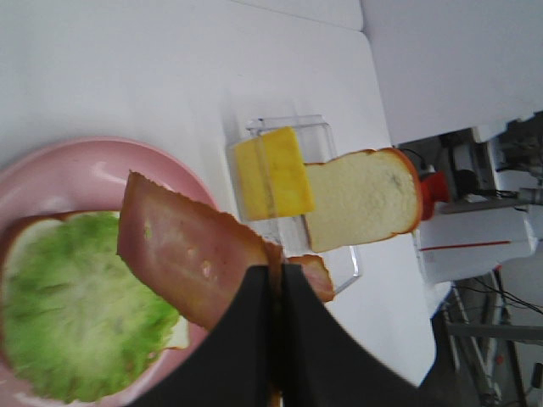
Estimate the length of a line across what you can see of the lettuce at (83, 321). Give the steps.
Physical span ≈ 12.2 cm
Endpoints: (25, 227), (125, 388)
Span in the image = √((125 - 25)² + (388 - 227)²) = 190 px
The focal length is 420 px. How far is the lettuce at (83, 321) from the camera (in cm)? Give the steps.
Depth = focal length × physical span / span in the image = 420 × 12.2 / 190 = 27.0 cm
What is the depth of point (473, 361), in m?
2.985
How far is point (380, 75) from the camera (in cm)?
75.1
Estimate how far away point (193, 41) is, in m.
0.416
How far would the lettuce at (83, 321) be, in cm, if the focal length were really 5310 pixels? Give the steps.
Depth = focal length × physical span / span in the image = 5310 × 12.2 / 190 = 341.0 cm
